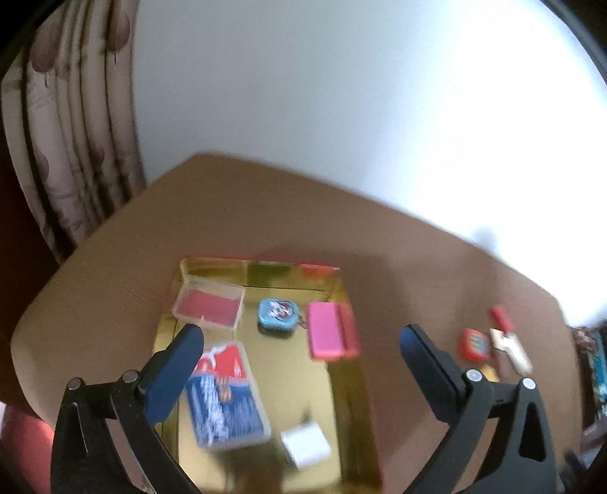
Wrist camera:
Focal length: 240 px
The gold-lined tin at pixel (353, 384): which way does the red insert have to move to get there, right or left?
right
Would a person carrying the pink box at pixel (328, 336) over to the red insert have to move it toward the right or the left side of the photo?
left
To be placed on the red insert, does the gold-lined tin at pixel (353, 384) have to go down or up in the frame?
up
